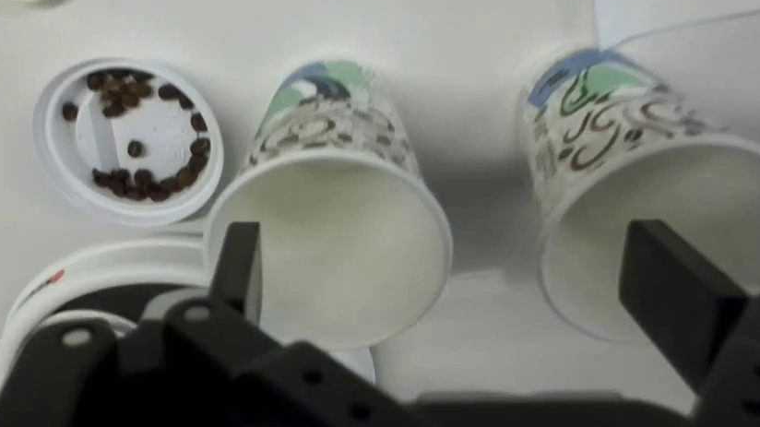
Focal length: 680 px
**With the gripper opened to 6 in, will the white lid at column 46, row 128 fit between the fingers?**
Yes.

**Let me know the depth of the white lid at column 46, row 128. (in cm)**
About 33.4 cm.

